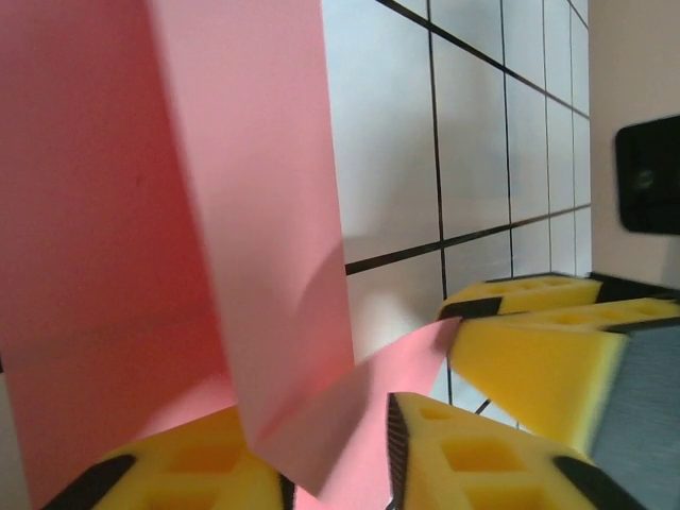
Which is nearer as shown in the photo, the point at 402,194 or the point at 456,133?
the point at 402,194

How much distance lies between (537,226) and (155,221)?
30.4 cm

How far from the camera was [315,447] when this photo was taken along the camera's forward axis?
0.268 ft

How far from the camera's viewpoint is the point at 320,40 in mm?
135

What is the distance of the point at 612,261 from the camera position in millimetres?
542

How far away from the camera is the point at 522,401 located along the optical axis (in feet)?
0.362

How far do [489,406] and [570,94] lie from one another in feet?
1.075

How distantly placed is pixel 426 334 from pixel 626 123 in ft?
1.800

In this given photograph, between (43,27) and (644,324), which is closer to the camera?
(43,27)

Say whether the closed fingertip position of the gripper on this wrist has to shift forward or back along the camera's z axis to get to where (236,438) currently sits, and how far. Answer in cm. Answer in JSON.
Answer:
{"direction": "back", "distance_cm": 2.2}

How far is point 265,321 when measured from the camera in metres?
0.117

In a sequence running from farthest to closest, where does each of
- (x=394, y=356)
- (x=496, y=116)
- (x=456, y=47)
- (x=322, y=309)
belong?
(x=496, y=116), (x=456, y=47), (x=322, y=309), (x=394, y=356)

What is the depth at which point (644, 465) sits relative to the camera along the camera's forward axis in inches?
4.20

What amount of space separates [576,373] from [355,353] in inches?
2.81

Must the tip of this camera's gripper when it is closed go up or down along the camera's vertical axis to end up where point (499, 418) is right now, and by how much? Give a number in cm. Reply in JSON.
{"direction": "down", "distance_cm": 6.8}

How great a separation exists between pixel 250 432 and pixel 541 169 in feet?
1.083

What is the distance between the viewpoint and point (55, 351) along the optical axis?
79 millimetres

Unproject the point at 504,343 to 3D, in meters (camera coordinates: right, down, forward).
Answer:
(0.045, 0.024, 0.115)

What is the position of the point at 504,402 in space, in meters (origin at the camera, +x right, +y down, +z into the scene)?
(0.045, 0.039, 0.113)

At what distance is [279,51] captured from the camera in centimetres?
12.1

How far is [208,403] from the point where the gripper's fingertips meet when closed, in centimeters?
3.6

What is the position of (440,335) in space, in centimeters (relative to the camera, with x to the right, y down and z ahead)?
(3.0, 2.3, 12.4)

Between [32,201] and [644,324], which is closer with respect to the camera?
[32,201]

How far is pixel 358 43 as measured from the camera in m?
0.150

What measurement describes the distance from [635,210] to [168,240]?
0.138 meters

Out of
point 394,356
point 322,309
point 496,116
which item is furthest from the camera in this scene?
point 496,116

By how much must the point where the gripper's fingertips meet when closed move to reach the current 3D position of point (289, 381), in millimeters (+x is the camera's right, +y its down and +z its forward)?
(-16, 3, 31)
